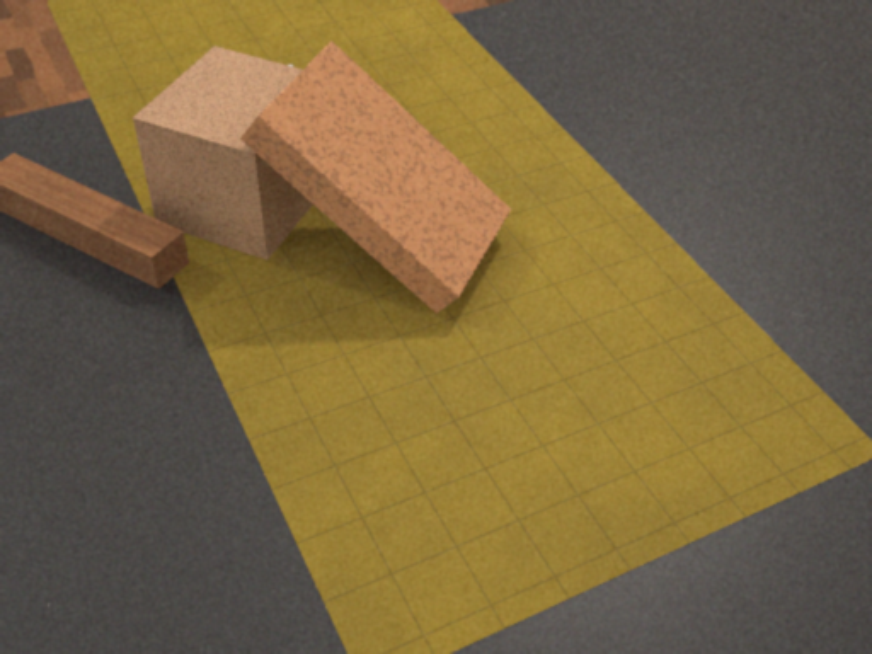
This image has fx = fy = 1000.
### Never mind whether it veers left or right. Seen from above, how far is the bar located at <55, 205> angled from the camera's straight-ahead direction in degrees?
around 61°

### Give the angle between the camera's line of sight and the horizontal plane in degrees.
around 46°

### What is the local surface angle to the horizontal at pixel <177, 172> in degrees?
around 90°

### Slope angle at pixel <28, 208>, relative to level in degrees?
around 89°

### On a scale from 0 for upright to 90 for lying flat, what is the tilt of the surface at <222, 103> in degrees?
around 90°

